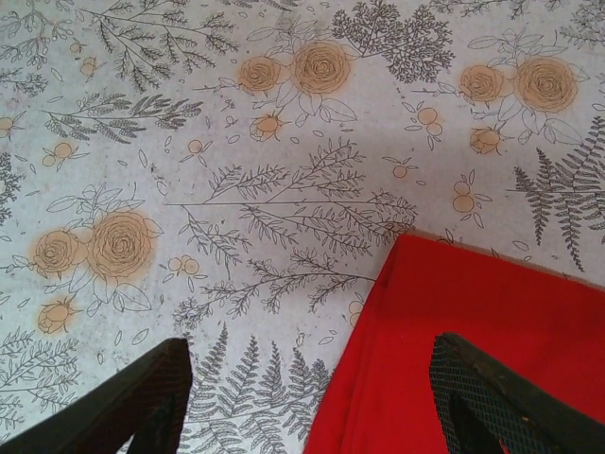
the red cloth at column 492, row 312 distance from the spot at pixel column 334, row 47 (inches)	7.6
nearer to lens (the spot at pixel column 105, row 274 / the spot at pixel column 498, row 422)	spot at pixel column 498, row 422
distant one of the red cloth at column 492, row 312, the spot at pixel column 334, row 47	spot at pixel column 334, row 47
range to the spot at pixel column 364, row 379 (inches)	7.4
shallower of the spot at pixel column 30, row 74 and the spot at pixel column 249, row 312	spot at pixel column 249, row 312
